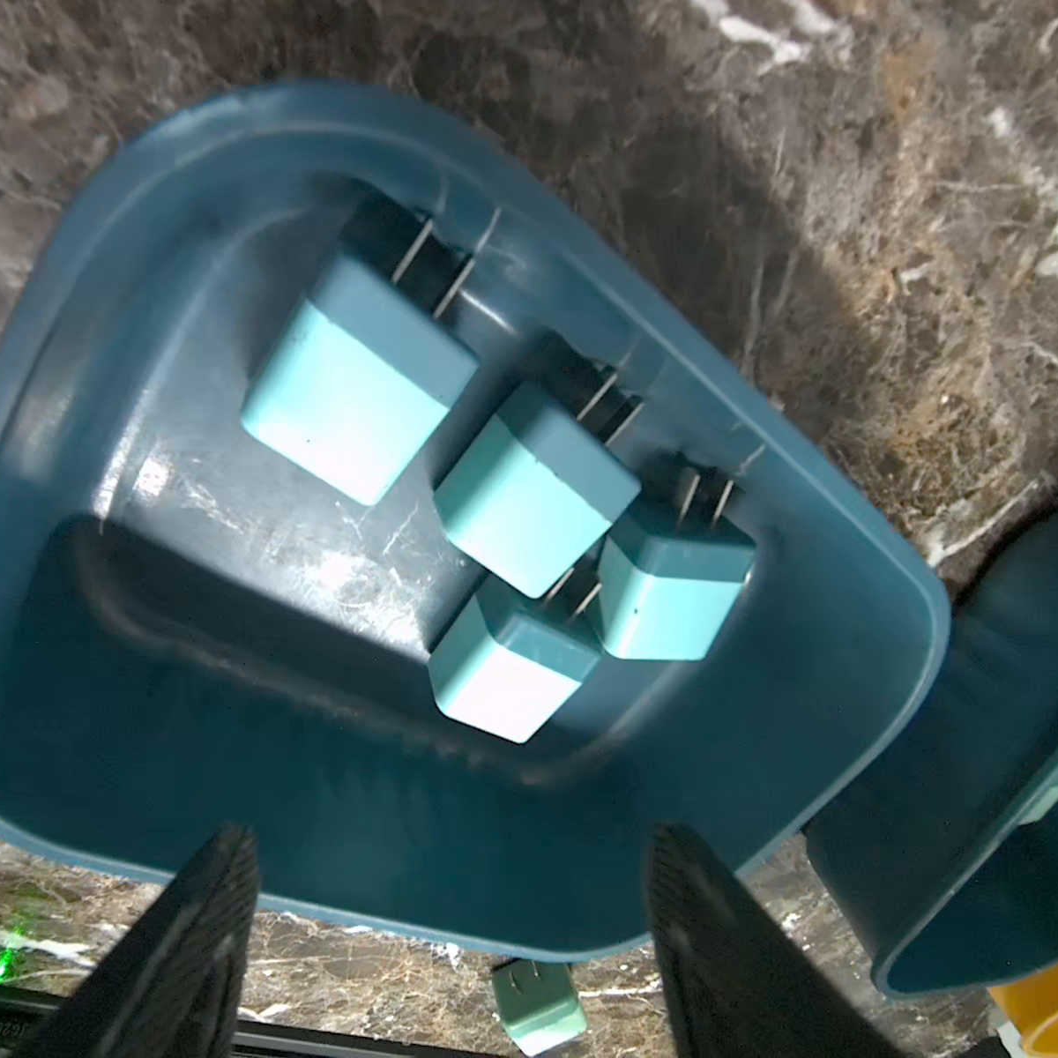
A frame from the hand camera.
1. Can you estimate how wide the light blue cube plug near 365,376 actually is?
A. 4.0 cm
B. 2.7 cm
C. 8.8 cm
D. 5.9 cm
A
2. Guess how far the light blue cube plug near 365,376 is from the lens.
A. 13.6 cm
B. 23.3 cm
A
